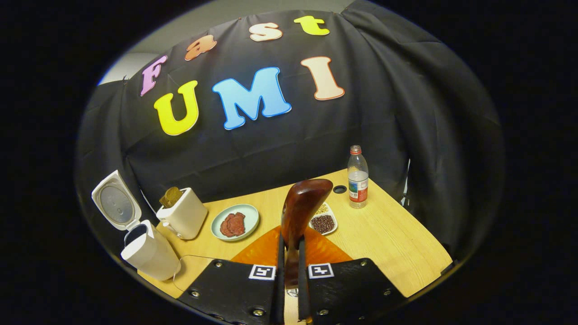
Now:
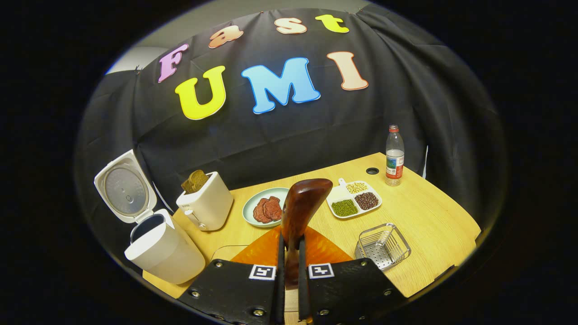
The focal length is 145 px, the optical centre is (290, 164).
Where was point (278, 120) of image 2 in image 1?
[249, 135]
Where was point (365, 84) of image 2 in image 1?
[340, 92]
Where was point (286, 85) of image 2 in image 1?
[255, 98]
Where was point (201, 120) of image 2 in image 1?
[178, 135]
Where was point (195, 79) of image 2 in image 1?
[171, 95]
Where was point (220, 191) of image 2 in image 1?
[193, 205]
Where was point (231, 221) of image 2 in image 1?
[203, 233]
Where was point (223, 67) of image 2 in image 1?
[195, 82]
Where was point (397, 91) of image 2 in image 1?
[378, 99]
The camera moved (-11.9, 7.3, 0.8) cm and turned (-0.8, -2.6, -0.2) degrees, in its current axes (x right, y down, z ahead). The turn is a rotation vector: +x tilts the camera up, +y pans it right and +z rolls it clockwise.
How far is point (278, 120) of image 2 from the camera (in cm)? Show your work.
In image 1: (249, 135)
Lens distortion: too large to triangulate
Depth by eye ~ 68.0 cm
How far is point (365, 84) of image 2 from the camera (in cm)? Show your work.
In image 1: (340, 92)
Lens distortion: too large to triangulate
Depth by eye ~ 59.7 cm
